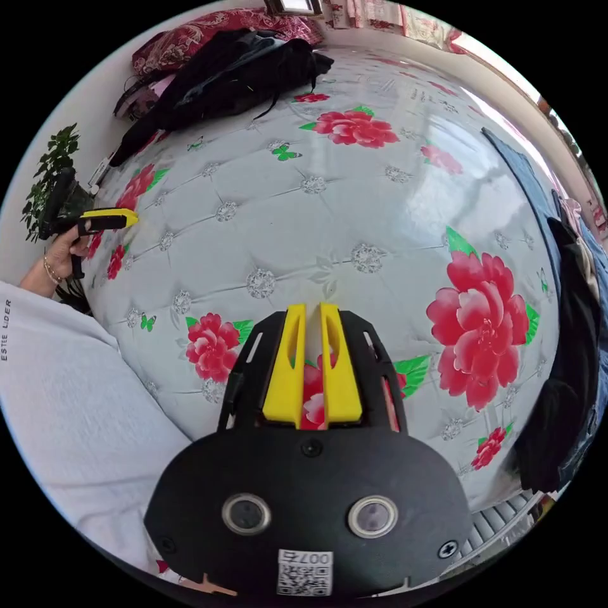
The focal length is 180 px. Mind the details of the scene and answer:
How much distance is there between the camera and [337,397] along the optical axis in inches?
2.53

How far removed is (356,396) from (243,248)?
0.509 feet

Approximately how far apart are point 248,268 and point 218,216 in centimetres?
8.1

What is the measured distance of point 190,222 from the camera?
6.81 inches

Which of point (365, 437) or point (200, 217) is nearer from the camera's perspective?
point (365, 437)

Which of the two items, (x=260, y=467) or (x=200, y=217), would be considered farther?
(x=200, y=217)

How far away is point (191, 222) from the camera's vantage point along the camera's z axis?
17.3cm

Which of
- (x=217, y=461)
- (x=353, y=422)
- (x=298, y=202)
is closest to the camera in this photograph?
(x=217, y=461)

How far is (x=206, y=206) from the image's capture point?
0.567 feet

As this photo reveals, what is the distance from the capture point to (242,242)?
0.160 meters

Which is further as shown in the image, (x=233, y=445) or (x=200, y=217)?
(x=200, y=217)

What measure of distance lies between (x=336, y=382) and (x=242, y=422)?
40 mm

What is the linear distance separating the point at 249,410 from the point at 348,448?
38 millimetres

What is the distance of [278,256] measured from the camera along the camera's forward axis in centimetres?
15.4

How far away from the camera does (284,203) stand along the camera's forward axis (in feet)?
0.525

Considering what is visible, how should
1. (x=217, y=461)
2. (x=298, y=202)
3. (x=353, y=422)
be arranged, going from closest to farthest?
(x=217, y=461)
(x=353, y=422)
(x=298, y=202)

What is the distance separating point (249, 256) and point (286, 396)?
0.434 feet

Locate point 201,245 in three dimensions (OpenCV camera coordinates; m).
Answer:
(-0.112, -0.072, 0.166)

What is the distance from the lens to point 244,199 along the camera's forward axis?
167 mm

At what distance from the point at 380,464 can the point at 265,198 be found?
217mm

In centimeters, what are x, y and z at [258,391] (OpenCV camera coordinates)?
(-1.9, 3.2, 6.7)

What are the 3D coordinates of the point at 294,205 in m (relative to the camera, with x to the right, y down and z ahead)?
(-0.010, -0.105, 0.158)

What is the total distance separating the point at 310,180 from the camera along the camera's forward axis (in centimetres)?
16.1
